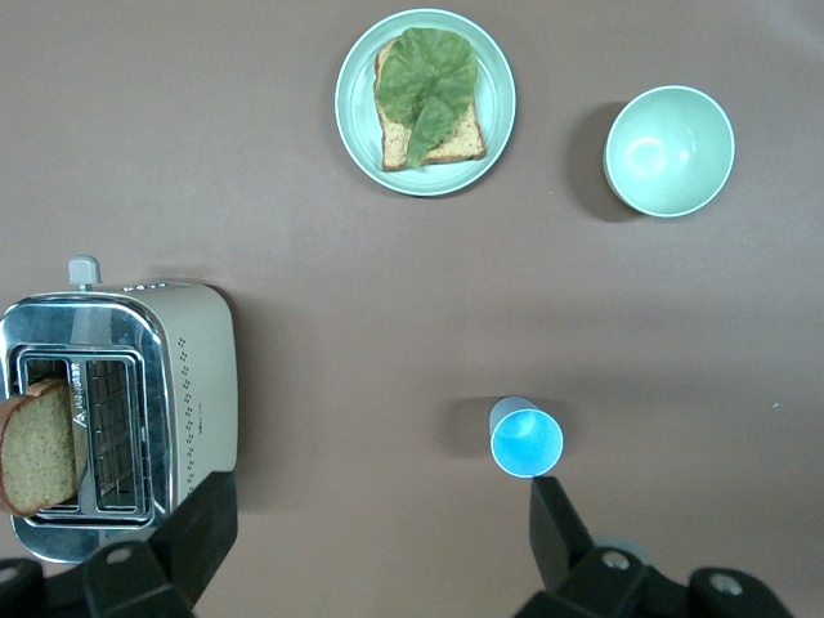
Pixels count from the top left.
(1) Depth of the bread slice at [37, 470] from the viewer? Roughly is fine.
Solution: 42 cm
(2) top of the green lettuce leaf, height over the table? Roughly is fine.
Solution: 4 cm
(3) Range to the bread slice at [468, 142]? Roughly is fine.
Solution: 56 cm
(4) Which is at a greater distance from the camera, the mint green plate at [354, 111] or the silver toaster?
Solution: the mint green plate
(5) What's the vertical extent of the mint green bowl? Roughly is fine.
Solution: 4 cm
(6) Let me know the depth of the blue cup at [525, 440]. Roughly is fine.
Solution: 58 cm
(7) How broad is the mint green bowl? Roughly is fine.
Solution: 13 cm
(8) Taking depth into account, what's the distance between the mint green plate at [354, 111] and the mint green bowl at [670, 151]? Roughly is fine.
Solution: 36 cm
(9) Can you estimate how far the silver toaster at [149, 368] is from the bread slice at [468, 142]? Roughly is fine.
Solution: 40 cm
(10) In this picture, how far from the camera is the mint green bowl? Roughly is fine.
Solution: 56 cm
